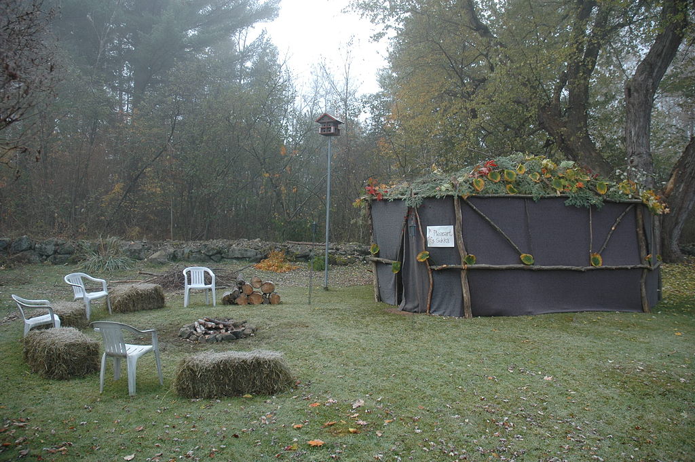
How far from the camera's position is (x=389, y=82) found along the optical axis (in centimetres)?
1612

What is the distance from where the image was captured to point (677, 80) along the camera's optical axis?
12891 millimetres

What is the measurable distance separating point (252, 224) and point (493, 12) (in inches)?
353

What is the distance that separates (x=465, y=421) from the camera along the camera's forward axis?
10.5 feet

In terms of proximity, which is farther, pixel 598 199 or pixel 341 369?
pixel 598 199

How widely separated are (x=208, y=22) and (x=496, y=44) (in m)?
11.5

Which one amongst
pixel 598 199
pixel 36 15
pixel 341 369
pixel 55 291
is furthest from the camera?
pixel 55 291

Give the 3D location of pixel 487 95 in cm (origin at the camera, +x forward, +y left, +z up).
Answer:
(1152, -338, 326)

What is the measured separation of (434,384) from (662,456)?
1.59m

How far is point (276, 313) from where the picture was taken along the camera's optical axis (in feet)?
22.7

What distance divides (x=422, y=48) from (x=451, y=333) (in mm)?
9104

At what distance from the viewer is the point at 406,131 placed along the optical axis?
1344 cm

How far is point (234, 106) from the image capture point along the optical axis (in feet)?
45.9

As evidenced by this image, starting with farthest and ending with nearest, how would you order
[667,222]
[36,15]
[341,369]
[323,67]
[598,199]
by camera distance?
[323,67] > [667,222] > [598,199] > [341,369] > [36,15]

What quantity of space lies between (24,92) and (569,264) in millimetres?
6603

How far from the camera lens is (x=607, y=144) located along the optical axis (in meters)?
13.2

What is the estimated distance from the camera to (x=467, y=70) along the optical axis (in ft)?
42.8

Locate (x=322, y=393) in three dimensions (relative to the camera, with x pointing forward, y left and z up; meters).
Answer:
(3.66, 0.19, -1.25)

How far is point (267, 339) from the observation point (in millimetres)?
5309

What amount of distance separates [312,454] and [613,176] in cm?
1047

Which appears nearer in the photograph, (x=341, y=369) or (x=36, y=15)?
(x=36, y=15)

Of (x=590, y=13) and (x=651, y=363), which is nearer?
(x=651, y=363)

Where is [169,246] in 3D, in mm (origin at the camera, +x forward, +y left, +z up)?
(12203, 4551, -399)
